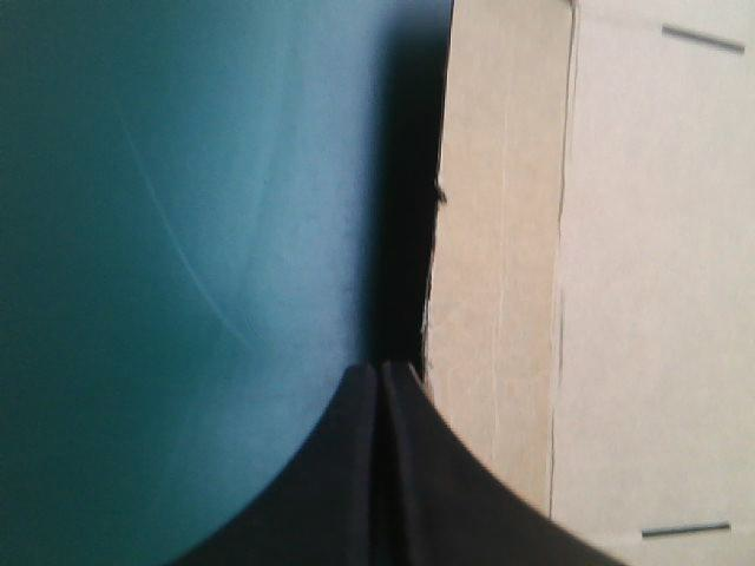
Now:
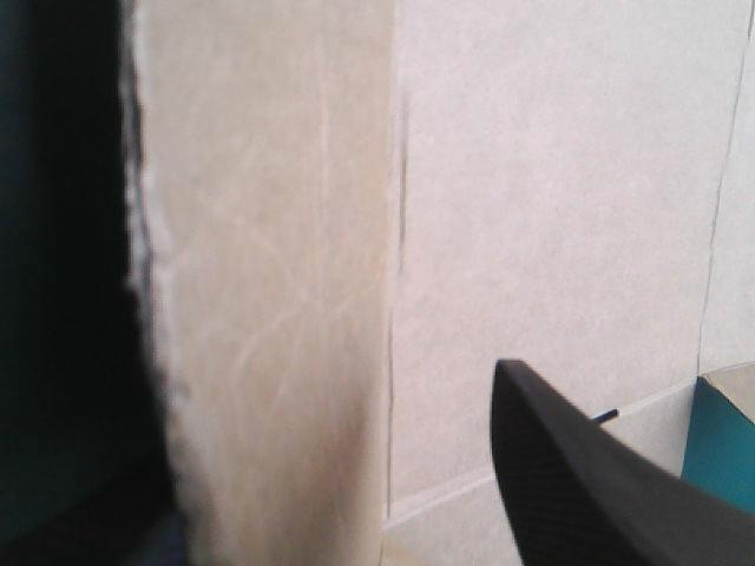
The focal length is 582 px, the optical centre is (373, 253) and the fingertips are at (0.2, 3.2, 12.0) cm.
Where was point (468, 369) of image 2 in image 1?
[605, 460]
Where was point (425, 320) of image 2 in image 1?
[575, 418]
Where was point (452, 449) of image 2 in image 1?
[594, 512]
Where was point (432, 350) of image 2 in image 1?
[579, 440]
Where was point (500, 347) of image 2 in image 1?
[628, 450]
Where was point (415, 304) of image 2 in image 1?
[568, 407]
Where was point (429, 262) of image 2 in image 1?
[577, 383]
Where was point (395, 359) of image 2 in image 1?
[555, 438]
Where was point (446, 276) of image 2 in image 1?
[588, 394]
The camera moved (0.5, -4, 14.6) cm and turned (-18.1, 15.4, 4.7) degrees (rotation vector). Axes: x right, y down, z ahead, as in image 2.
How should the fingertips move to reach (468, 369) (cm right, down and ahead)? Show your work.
Same point in image 1: (605, 460)
Lens distortion: small
With the camera's turn undone = (605, 460) rotated by (18.1, -15.4, -4.7) degrees = (436, 249)
Shift in y = 249 - 369 = -120 px
Pixels from centre = 249 - 253 = -4 px
Depth = (focal length · move down - pixels from centre · move ahead) / shift = (582 · (-4) - (-4) · 14.6) / (-120) = (-2328 - (-58.4)) / (-120) = -2269.6 / (-120) = 18.9 cm
Right of the camera = (x - centre x) · depth / focal length = (468 - 373) · 18.9 / 582 = 3.1 cm
Down from the camera = (y - centre y) · depth / focal length = (369 - 253) · 18.9 / 582 = 3.8 cm
From the fingertips = (right, down, depth) - fingertips = (3.1, 3.8, 18.9) - (0.2, 3.2, 12.0) = (2.9, 0.6, 6.9) cm
Would closing now pinch that exact spot? no
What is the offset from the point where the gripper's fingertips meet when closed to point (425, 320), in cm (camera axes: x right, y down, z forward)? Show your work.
Same point in image 1: (575, 418)
Lens distortion: small
With the camera's turn undone = (575, 418) rotated by (18.1, -15.4, -4.7) degrees = (411, 216)
Shift in y = 216 - 320 = -104 px
Pixels from centre = 216 - 253 = -37 px
Depth = (focal length · move down - pixels from centre · move ahead) / shift = (582 · (-4) - (-37) · 14.6) / (-104) = (-2328 - (-540.2)) / (-104) = -1787.8 / (-104) = 17.2 cm
Right of the camera = (x - centre x) · depth / focal length = (425 - 373) · 17.2 / 582 = 1.5 cm
Down from the camera = (y - centre y) · depth / focal length = (320 - 253) · 17.2 / 582 = 2.0 cm
From the fingertips = (right, down, depth) - fingertips = (1.5, 2.0, 17.2) - (0.2, 3.2, 12.0) = (1.3, -1.2, 5.2) cm
Would closing now pinch that exact spot? no
